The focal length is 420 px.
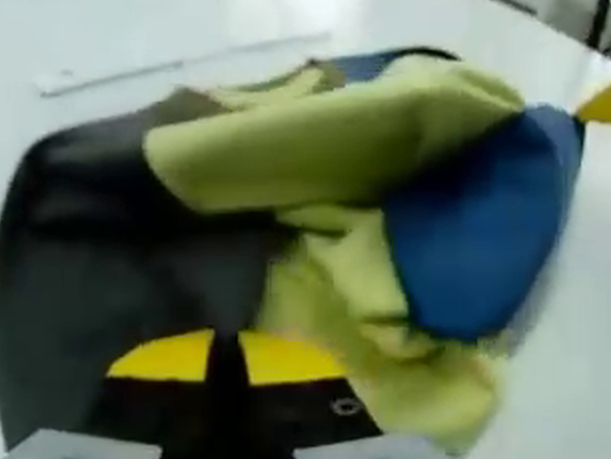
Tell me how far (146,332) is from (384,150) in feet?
0.353

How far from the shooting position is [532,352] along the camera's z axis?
0.542 feet

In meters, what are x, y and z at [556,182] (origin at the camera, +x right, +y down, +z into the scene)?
(0.102, -0.014, 0.148)

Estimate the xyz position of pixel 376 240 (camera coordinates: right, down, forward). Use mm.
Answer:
(27, 5, 160)

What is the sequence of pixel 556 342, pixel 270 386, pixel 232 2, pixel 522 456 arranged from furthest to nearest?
pixel 232 2 > pixel 556 342 > pixel 522 456 > pixel 270 386

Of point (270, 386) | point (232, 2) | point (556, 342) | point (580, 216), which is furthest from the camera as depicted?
point (232, 2)

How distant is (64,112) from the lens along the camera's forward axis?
250 mm

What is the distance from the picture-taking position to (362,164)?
6.38 inches

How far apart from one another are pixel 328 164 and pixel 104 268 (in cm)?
9.4

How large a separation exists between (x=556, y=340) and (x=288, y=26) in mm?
374

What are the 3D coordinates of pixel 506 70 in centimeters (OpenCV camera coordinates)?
(22.1, -15.5, 39.4)

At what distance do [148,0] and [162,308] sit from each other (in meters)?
0.449

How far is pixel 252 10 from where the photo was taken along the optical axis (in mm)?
430

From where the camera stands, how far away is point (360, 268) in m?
0.152

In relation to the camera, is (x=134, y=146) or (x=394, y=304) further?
(x=134, y=146)

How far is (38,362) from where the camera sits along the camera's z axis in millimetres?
119

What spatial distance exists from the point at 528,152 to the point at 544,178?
0.041ft

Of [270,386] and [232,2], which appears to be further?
[232,2]

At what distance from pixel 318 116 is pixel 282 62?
209mm

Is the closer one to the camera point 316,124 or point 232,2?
point 316,124

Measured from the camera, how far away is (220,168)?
0.516 feet

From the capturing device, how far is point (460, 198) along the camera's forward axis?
0.154 m

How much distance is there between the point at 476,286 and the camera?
136mm
